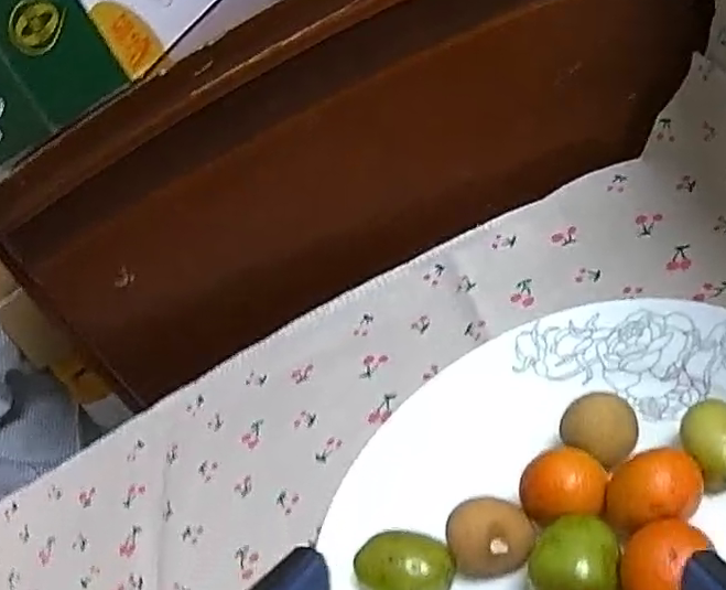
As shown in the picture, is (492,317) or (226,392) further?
(226,392)

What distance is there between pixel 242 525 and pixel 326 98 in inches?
8.64

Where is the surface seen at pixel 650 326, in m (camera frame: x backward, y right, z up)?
(-0.312, 0.114, -0.012)

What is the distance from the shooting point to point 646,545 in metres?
0.220

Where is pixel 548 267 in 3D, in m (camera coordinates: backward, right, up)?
(-0.394, 0.090, 0.014)

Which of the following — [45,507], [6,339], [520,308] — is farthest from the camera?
[6,339]

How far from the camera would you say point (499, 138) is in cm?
43.6

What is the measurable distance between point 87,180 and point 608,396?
32.2 cm

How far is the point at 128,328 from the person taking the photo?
0.518 meters

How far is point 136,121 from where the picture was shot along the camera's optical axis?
420 mm

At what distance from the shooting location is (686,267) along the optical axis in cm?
34.7

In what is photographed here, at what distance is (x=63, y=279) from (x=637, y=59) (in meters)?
0.363

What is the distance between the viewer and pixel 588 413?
0.898 feet

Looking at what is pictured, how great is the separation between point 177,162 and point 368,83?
0.115 metres

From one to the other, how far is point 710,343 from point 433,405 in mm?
118

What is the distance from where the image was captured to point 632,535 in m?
0.235

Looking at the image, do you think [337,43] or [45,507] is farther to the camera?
[45,507]

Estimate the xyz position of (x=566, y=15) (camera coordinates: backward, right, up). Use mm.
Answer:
(-394, 99, 144)

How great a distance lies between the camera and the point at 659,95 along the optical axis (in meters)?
0.413

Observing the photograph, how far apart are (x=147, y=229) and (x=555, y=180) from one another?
0.782 ft

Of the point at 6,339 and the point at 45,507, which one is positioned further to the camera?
the point at 6,339

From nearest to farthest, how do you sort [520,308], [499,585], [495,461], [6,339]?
1. [499,585]
2. [495,461]
3. [520,308]
4. [6,339]

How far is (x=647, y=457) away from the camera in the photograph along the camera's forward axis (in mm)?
241
